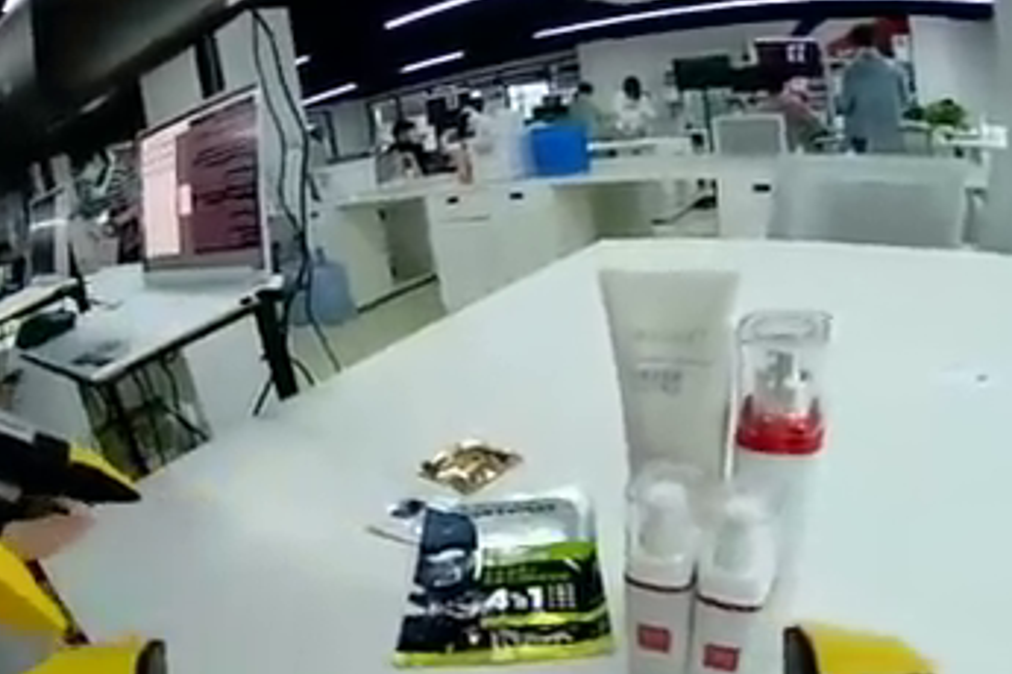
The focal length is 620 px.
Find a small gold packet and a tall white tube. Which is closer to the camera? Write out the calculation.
Small gold packet: pixel (476, 464), depth: about 49.4 cm
Tall white tube: pixel (670, 391), depth: about 25.1 cm
Compare the depths: 25.1 < 49.4
Closer to the camera: tall white tube
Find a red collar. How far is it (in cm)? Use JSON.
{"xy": [778, 420], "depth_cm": 22.3}
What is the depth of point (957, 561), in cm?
26.7
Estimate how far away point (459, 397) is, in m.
0.628
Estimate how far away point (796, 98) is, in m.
3.871
